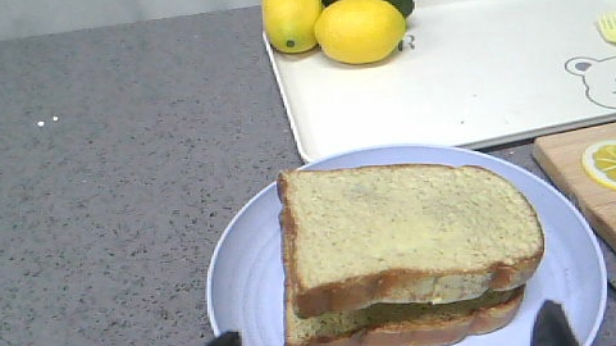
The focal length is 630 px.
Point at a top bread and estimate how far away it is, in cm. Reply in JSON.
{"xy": [411, 232], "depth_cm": 34.0}
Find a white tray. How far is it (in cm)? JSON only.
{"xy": [497, 63], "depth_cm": 58.5}
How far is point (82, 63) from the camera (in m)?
0.613
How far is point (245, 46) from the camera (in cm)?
63.0
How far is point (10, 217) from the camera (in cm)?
44.8
